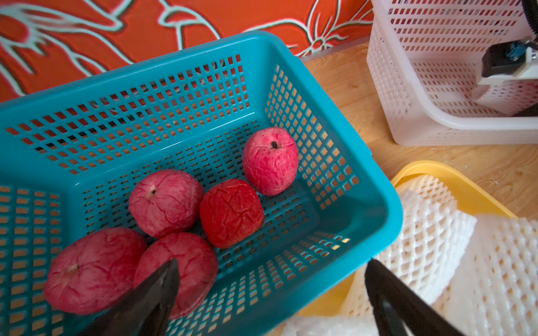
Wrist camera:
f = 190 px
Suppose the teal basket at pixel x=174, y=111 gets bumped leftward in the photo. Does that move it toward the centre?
no

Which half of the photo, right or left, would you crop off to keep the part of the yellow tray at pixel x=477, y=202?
left

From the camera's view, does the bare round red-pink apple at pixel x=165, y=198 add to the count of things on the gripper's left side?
yes

